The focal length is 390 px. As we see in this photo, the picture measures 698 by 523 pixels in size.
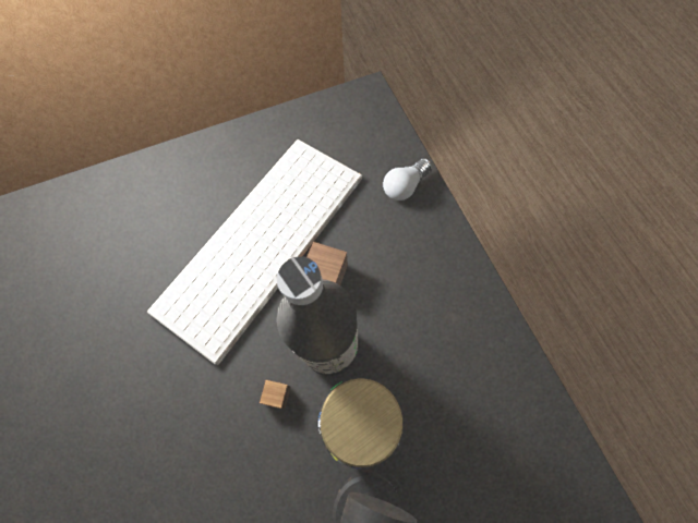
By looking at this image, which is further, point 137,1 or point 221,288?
point 137,1

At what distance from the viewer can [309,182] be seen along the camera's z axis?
62.3 centimetres

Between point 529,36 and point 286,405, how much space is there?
223.9cm

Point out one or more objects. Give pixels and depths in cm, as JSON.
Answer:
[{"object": "keyboard", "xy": [254, 251], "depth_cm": 58.2}, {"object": "bulb", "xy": [405, 180], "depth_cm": 58.4}, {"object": "cube", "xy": [275, 394], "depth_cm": 49.6}, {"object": "jar", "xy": [361, 423], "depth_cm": 38.0}]

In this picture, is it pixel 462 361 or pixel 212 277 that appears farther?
pixel 212 277

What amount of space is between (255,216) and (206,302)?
0.15 metres

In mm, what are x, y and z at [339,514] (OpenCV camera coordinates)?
(-10, 285, 441)

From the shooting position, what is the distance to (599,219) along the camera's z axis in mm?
1615

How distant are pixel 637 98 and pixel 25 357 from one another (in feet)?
7.86

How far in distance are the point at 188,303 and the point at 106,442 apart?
201 mm

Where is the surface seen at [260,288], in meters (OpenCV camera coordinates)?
(-0.127, 0.038, 0.561)

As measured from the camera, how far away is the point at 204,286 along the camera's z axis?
0.57 meters

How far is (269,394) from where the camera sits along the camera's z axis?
49.6 centimetres

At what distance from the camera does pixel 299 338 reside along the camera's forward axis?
13.34 inches

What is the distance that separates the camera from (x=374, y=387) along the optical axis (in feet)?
1.29

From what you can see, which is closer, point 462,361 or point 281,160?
point 462,361

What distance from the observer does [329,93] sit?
711 mm

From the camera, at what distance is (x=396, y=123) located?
0.68 m
